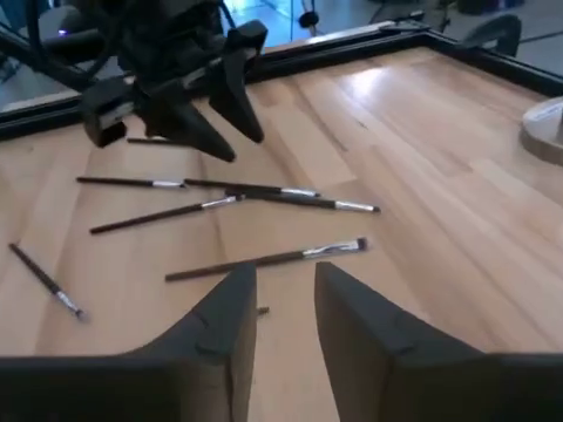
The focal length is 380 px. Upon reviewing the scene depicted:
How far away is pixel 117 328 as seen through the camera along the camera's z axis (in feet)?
0.813

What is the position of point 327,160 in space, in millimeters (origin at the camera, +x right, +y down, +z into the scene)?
(45, -51, 387)

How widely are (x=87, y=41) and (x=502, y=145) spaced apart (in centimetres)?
77.7

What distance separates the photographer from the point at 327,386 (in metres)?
0.207

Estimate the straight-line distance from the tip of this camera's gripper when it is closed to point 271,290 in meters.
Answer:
0.158

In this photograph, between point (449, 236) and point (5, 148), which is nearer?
point (449, 236)

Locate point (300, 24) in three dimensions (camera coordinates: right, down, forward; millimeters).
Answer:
(58, -588, 1201)

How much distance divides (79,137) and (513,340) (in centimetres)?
52.2

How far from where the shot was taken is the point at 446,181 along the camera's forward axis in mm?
339

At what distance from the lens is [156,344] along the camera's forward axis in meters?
0.060

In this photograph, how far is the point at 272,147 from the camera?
16.48 inches

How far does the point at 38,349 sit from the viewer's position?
9.43 inches

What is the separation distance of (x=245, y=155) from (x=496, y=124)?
0.261 metres

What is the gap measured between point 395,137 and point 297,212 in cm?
15.5

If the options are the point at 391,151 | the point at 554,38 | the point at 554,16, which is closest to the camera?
the point at 391,151

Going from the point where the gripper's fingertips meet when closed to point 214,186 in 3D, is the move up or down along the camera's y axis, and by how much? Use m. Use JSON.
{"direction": "up", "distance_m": 0.043}

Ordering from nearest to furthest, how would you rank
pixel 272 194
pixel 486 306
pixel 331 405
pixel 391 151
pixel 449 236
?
pixel 331 405 < pixel 486 306 < pixel 449 236 < pixel 272 194 < pixel 391 151

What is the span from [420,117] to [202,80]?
0.812 ft

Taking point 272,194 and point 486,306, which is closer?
point 486,306

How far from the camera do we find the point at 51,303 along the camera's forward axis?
0.888 ft

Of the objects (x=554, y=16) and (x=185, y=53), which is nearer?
(x=185, y=53)

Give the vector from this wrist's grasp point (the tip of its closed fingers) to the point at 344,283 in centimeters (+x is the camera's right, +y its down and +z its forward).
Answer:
(1.3, -0.2, -1.9)

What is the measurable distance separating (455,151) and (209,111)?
30.8 cm

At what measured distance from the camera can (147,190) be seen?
0.377 meters

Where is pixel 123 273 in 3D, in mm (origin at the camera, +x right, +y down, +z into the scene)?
(-124, 49, 288)

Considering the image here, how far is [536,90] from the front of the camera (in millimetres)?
452

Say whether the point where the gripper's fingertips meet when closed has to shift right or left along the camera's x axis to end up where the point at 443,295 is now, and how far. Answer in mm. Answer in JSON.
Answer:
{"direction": "right", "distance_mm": 100}
